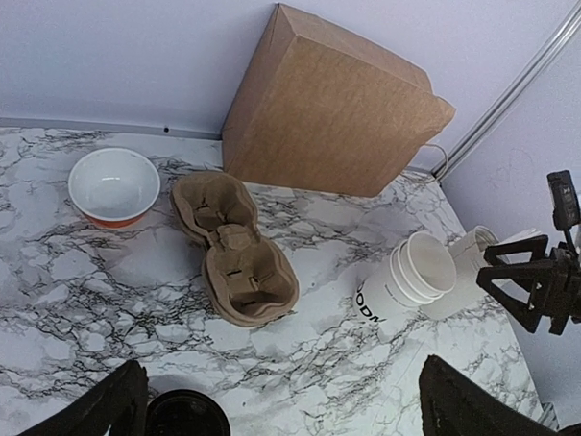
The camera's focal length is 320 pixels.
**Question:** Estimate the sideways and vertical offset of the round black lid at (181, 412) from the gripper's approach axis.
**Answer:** left 0.101m, down 0.213m

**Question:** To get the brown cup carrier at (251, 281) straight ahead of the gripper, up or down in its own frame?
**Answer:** down

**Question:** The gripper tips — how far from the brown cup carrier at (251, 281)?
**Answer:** approx 0.316m

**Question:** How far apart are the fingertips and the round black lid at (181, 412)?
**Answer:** roughly 0.257m

